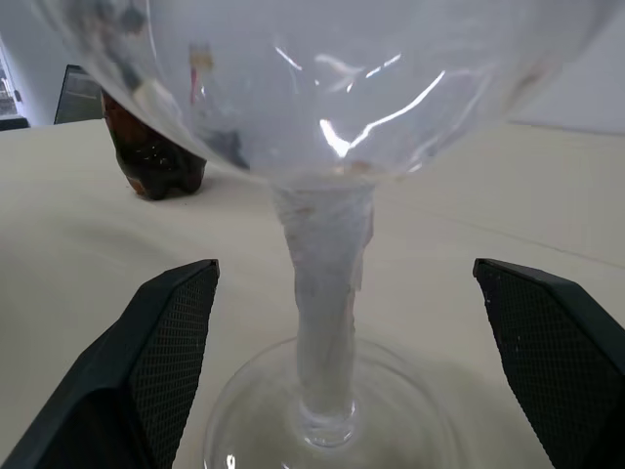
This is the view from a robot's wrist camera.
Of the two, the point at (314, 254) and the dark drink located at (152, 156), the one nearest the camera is the point at (314, 254).
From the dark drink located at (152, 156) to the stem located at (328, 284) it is 232 mm.
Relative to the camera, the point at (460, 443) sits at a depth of 116 mm.
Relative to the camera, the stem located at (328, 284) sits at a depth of 90 mm.
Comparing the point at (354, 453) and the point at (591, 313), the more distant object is the point at (354, 453).
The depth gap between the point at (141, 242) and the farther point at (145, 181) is 43 mm.
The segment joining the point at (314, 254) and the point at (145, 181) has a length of 237 mm.
